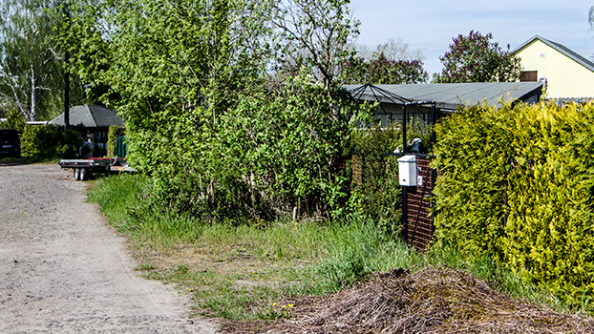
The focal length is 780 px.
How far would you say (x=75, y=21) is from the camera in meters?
21.4

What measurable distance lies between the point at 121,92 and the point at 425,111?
8.03 m

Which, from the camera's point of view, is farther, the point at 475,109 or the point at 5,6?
the point at 5,6

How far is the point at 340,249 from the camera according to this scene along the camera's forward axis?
10.1 meters

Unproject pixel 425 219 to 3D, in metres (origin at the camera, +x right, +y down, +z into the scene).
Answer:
(1.72, 0.70, 10.39)

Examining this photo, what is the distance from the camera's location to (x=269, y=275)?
32.7ft

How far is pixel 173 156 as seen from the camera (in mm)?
14365

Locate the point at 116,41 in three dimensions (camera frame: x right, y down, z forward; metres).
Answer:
(-4.10, -2.88, 18.02)

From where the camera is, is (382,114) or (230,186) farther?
(382,114)

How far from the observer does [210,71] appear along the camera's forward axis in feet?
48.8

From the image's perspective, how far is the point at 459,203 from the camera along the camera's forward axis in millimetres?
9051

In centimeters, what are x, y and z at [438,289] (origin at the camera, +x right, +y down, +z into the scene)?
(133, 115, 728)

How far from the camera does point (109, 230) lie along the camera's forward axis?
15.8m

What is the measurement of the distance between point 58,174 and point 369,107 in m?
25.1

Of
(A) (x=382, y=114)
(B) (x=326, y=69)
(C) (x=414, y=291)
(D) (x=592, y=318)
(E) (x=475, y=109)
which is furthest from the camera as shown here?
(A) (x=382, y=114)

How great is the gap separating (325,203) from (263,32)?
10.9 feet

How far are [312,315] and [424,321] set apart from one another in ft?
4.26

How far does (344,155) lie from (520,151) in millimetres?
5923

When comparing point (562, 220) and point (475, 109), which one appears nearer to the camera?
point (562, 220)

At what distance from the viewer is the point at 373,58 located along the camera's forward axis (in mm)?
53937

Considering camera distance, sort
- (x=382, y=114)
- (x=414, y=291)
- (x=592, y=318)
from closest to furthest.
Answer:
(x=592, y=318) → (x=414, y=291) → (x=382, y=114)

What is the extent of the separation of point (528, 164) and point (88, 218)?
1268 centimetres

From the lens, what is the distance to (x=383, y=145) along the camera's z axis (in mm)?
13024
